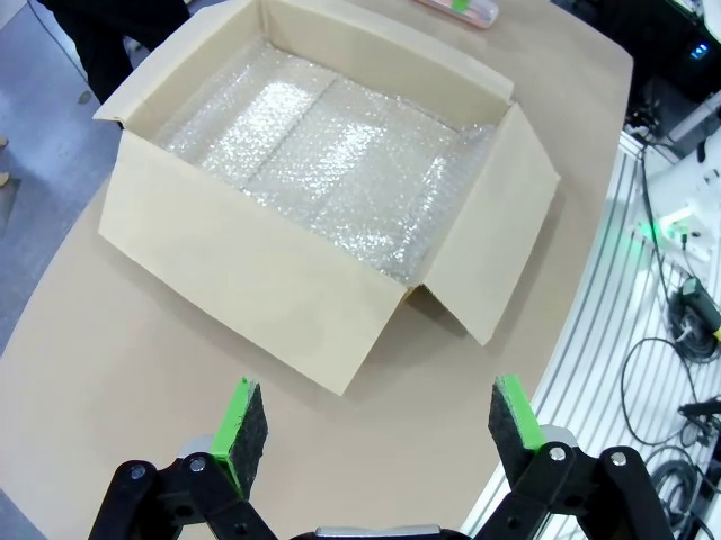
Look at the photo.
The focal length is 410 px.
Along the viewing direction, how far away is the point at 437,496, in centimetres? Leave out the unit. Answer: 39.1
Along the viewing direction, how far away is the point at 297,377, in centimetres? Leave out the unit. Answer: 41.4
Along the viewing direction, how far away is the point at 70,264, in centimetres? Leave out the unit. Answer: 42.1
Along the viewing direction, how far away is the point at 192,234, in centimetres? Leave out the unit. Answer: 37.8
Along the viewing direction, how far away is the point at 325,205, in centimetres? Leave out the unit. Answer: 45.6
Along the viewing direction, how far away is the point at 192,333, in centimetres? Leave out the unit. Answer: 41.6
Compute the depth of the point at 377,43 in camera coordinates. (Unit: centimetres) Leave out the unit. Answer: 43.7
